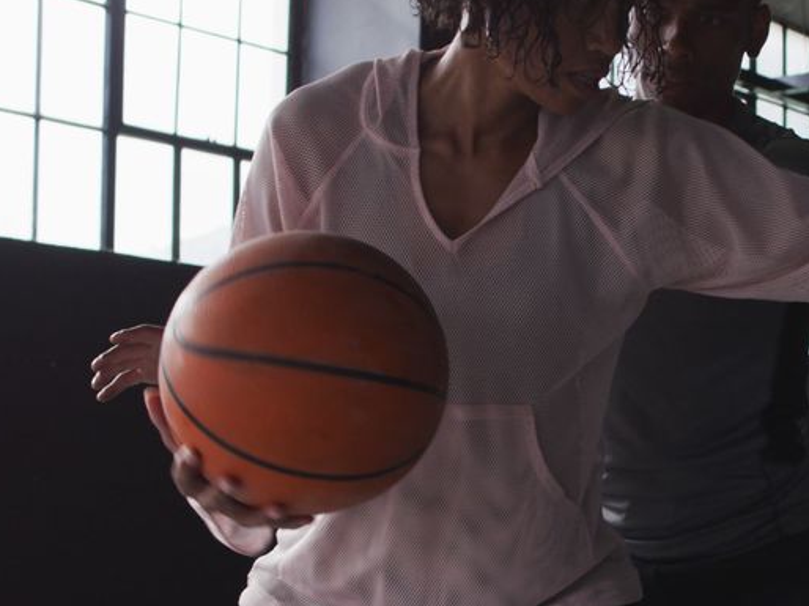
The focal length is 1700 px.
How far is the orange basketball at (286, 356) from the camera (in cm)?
155.8
